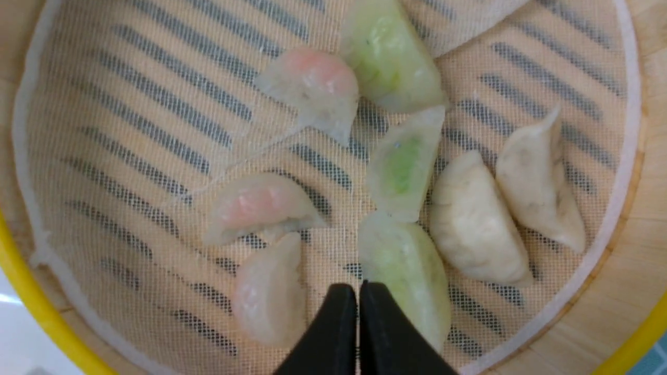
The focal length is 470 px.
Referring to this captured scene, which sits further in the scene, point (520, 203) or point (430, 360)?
point (520, 203)

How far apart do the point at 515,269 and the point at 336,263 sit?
0.207 feet

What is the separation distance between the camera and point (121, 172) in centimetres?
17.7

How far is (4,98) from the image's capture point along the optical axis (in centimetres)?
16.3

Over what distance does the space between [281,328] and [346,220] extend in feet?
0.147

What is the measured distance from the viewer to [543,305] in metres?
0.181

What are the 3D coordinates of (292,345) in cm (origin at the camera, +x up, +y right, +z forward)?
(-5.3, -1.8, 16.6)

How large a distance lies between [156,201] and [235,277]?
0.135ft

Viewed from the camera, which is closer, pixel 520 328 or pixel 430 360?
pixel 430 360

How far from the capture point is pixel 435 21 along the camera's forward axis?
0.177 metres

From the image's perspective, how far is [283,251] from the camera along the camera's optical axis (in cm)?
17.2

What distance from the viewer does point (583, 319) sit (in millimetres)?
172

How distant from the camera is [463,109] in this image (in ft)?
0.576

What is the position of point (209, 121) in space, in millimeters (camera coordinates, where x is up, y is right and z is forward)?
(28, -50, 178)

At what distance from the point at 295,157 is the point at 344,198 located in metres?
0.024

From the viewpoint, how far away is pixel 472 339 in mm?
179

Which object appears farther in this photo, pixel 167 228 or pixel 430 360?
pixel 167 228

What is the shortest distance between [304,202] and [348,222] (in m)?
0.018

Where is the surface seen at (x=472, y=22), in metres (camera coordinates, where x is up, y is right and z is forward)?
(0.064, 0.048, 0.176)

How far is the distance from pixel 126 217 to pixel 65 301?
1.40 inches

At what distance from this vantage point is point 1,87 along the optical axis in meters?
0.162
